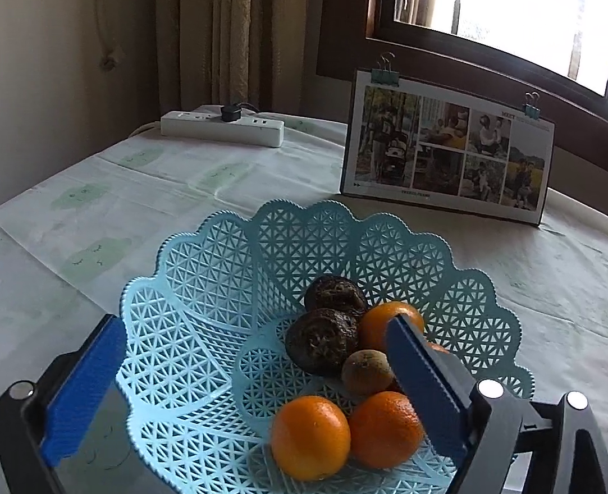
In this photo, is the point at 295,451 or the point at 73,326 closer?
the point at 295,451

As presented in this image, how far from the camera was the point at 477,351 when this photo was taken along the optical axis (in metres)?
0.187

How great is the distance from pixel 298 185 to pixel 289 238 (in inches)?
6.37

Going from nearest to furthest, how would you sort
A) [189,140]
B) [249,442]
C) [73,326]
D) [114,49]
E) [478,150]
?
[249,442] < [73,326] < [478,150] < [189,140] < [114,49]

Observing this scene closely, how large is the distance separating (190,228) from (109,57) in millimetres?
614

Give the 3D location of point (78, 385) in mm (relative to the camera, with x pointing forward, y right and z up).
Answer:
(68, -55, -36)

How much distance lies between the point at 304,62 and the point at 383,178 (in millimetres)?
562

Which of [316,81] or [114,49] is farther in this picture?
[316,81]

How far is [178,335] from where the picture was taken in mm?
180

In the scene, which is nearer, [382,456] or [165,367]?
[382,456]

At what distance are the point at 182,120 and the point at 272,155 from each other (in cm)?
15.3

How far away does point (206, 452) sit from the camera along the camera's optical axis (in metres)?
0.133

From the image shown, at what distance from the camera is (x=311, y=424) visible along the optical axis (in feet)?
0.451

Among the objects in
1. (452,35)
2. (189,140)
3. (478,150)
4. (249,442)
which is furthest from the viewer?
(452,35)

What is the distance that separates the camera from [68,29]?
18.93 inches

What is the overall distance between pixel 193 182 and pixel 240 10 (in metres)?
0.485

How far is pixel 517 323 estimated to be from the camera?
0.563 feet

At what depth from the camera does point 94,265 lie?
240 millimetres

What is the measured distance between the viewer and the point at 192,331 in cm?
18.9

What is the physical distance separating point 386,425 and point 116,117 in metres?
0.836

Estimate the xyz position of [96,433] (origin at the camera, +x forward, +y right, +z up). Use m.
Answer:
(0.141, -0.106, -0.103)

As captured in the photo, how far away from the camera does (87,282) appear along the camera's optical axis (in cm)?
22.4

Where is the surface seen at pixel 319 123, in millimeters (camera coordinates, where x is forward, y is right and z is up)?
(558, 29, 207)
